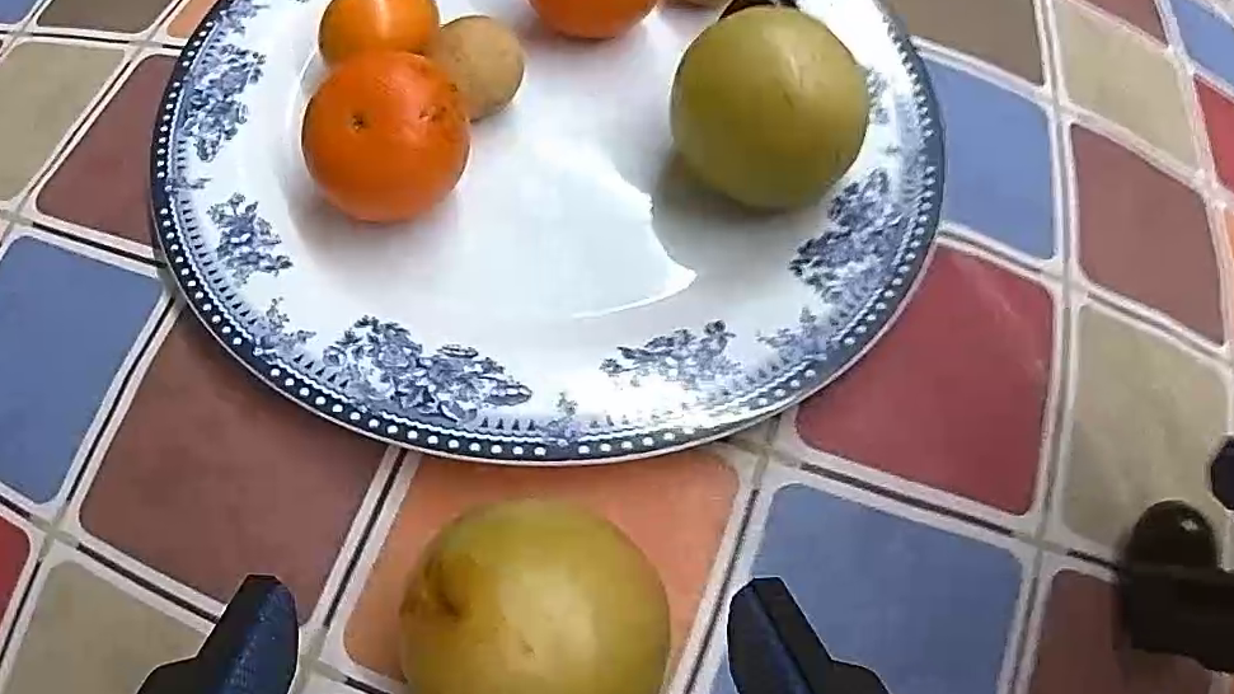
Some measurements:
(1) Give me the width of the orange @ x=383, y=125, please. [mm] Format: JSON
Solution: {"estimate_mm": 39}
